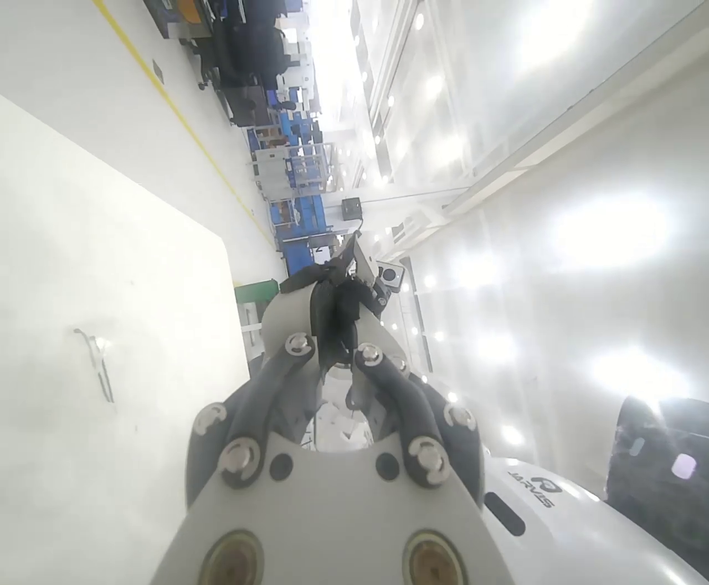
What's the camera depth reading for the point at x=217, y=25?
A. 54.0 cm
B. 244.7 cm
C. 115.0 cm
D. 520.5 cm
=> B
Say how far the point at x=217, y=25 is from the point at x=283, y=493.
A. 817.3 cm
B. 1768.3 cm
C. 3825.8 cm
D. 377.8 cm
=> D
depth from camera for the point at x=73, y=536
A. 24.2 cm
B. 13.2 cm
=> A
What distance is the point at x=178, y=399 from the camera at?
A. 44.3 cm
B. 29.3 cm
C. 67.2 cm
=> A
